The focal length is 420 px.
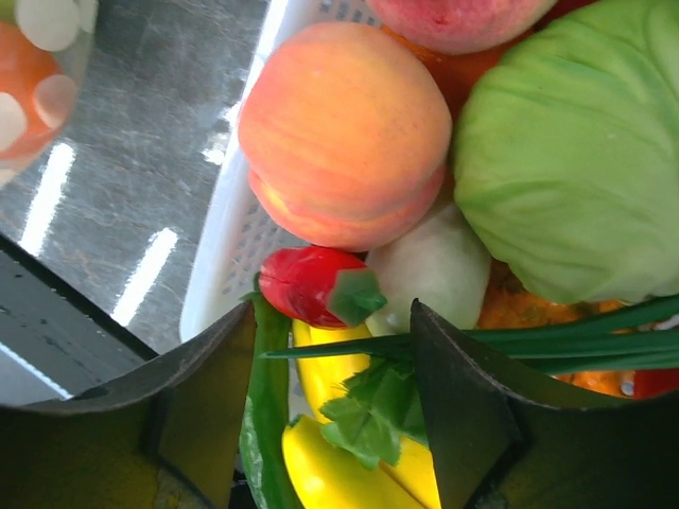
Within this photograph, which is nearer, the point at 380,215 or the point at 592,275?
the point at 592,275

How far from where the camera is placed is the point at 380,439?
0.493 ft

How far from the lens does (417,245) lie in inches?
6.57

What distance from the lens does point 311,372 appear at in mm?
208

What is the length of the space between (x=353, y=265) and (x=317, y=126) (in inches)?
2.02

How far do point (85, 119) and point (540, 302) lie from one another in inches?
13.02

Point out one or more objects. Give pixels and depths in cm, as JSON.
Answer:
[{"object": "red chili", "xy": [308, 284], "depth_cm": 14.9}, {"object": "green cabbage", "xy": [573, 150], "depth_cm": 11.3}]

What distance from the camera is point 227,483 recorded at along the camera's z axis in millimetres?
110

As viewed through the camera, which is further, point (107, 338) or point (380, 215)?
point (107, 338)

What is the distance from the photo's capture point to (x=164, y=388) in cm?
7.6

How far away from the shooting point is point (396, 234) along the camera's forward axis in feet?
0.529

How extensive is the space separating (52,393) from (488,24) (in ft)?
1.786

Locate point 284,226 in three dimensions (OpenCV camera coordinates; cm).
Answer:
(-2.1, -1.1, 16.3)

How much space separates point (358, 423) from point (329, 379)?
46mm

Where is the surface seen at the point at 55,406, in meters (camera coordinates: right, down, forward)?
(-0.043, 0.023, 0.063)

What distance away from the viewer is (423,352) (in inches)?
4.96

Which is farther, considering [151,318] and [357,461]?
[151,318]

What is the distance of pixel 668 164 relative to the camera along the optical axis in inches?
4.18
